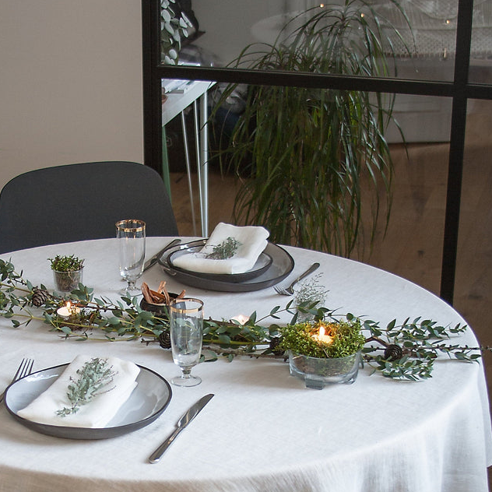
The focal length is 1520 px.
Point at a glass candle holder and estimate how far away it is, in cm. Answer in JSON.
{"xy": [324, 369], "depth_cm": 244.7}
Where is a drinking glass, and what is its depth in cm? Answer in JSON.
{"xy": [186, 338], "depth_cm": 245.6}
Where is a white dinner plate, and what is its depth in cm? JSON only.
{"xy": [120, 424], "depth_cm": 234.8}
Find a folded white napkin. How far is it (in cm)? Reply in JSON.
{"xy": [97, 402], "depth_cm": 237.1}
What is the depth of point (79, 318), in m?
2.723
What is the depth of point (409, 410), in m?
2.379
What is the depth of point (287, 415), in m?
2.378
